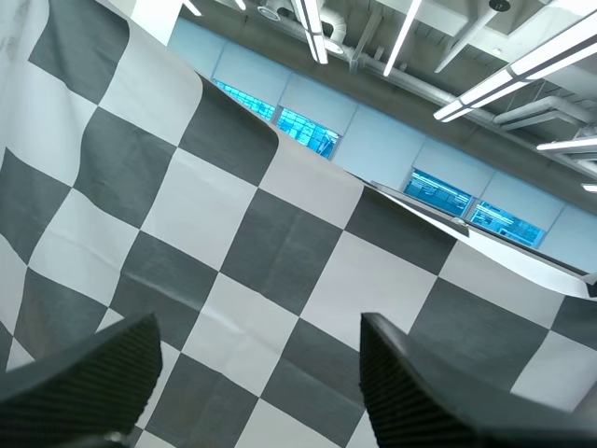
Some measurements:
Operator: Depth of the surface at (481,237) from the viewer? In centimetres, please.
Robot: 47.8 centimetres
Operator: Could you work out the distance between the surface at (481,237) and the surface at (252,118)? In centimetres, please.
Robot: 36.5 centimetres
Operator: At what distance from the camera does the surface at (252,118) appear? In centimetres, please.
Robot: 54.0 centimetres
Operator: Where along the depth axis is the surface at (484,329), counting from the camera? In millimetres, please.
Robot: 528 millimetres
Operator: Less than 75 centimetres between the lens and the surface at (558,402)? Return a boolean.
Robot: true
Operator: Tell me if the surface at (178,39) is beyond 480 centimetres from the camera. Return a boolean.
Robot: true
